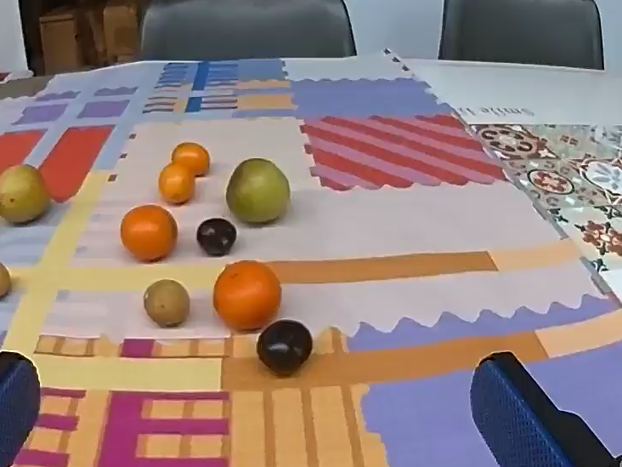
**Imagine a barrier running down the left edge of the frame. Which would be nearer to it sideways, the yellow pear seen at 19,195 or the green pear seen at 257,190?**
the yellow pear

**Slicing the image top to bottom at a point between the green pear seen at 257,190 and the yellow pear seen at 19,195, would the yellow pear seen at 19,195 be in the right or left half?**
left

